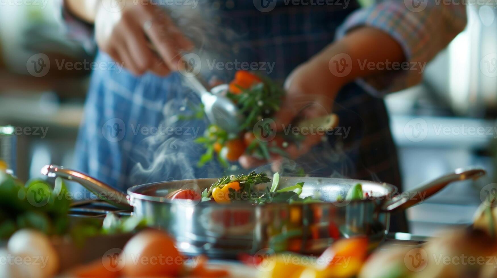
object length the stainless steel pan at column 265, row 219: 43.4 cm
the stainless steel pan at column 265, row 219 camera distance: 71.4 cm
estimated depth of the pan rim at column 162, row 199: 74.4 cm
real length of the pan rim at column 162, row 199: 27.9 cm
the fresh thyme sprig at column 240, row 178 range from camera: 88.1 cm
